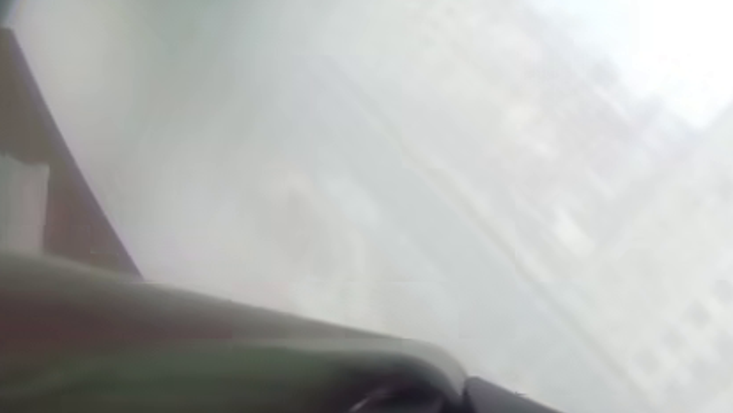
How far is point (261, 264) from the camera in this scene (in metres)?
0.77

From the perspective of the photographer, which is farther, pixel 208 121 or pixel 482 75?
pixel 208 121

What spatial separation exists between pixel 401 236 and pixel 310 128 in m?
0.17

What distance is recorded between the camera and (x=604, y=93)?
0.56 meters

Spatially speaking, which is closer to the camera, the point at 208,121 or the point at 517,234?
the point at 517,234

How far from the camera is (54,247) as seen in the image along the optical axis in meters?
0.52

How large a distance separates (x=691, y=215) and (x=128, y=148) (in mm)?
775

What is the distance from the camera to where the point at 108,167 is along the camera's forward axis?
91.0cm

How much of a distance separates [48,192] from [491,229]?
47.0 centimetres

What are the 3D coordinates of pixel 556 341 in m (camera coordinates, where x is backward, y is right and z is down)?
(-0.602, 0.197, 0.141)

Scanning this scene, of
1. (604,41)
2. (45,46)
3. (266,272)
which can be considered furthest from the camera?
(45,46)

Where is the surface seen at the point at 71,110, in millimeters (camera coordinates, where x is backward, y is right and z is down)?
(-957, -514, -166)

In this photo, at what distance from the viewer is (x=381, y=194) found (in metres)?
0.69

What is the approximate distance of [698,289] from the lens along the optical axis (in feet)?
1.71

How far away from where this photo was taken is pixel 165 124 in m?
0.84

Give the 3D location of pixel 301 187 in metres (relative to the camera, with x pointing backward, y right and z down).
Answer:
(-0.739, -0.079, -0.024)

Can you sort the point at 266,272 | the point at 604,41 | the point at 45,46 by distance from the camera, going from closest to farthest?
the point at 604,41
the point at 266,272
the point at 45,46

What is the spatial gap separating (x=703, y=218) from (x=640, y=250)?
0.07 meters

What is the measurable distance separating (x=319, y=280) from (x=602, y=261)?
335 millimetres

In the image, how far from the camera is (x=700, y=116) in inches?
19.93

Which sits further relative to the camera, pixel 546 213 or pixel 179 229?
pixel 179 229

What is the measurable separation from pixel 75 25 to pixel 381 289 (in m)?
0.72

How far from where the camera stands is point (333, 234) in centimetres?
72.2
